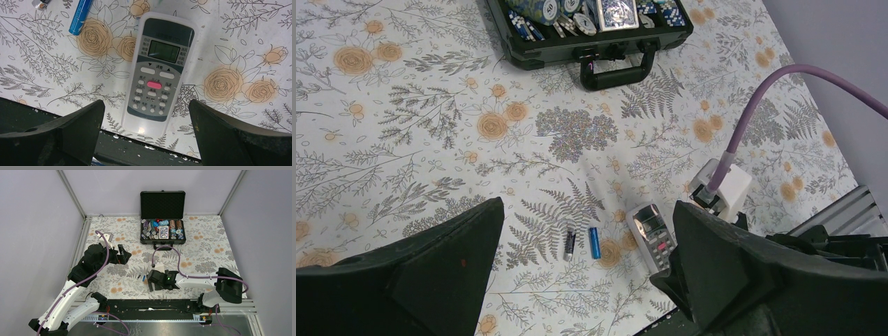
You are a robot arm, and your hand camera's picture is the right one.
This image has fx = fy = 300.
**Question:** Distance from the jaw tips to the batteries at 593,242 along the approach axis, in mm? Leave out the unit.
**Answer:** 108

